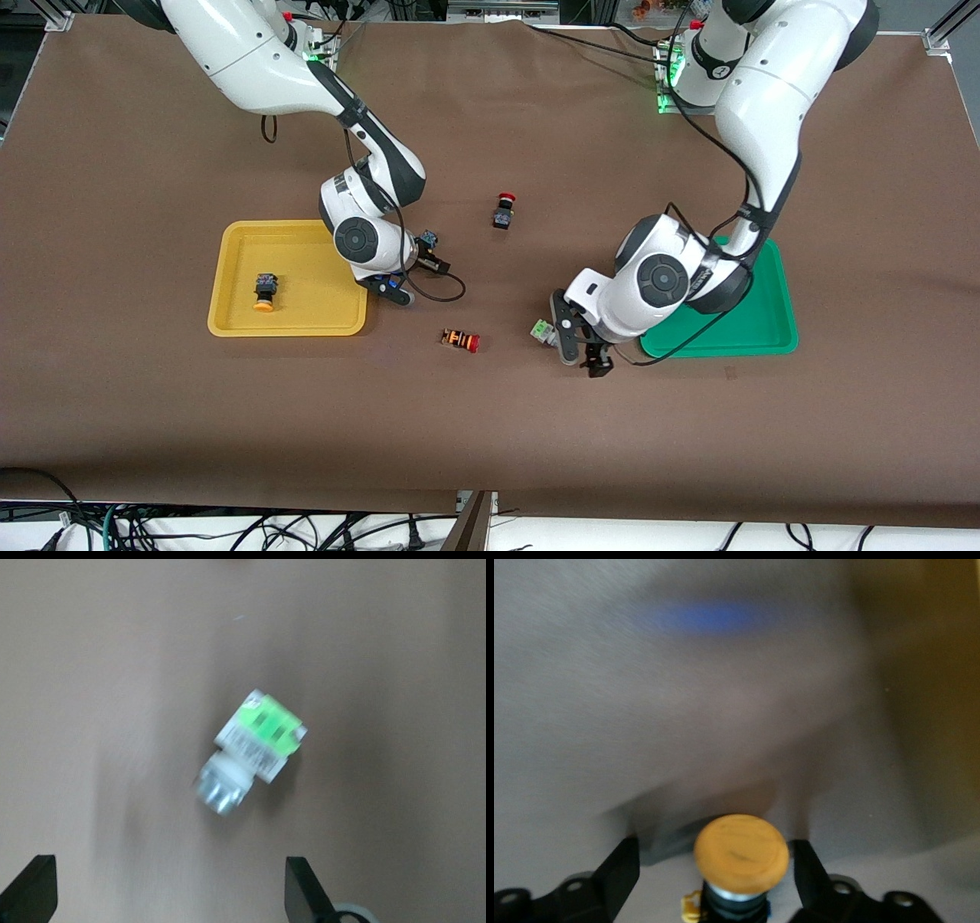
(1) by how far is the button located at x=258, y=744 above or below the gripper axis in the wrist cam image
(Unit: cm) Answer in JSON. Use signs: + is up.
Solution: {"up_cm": 4.6}
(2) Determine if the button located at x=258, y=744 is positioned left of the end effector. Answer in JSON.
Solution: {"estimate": false}
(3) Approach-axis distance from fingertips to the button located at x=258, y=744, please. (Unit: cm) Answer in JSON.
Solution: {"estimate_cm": 4.1}
